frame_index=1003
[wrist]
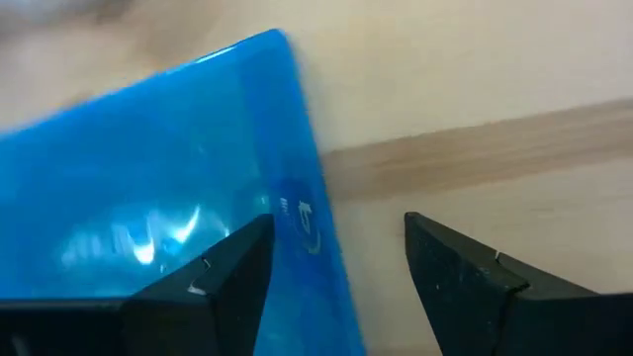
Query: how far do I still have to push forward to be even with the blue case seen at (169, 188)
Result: 32 mm
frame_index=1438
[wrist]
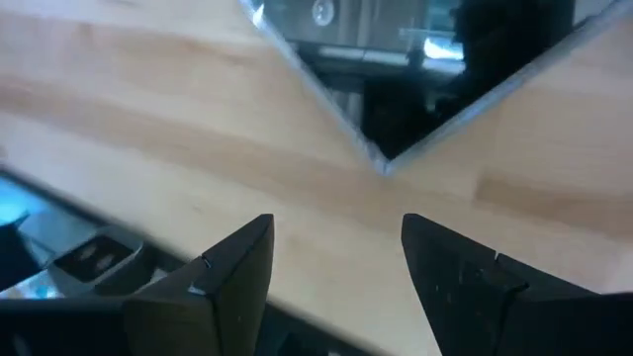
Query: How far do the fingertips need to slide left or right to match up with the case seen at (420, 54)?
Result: right by 27 mm
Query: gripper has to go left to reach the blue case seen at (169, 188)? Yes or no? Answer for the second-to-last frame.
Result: yes
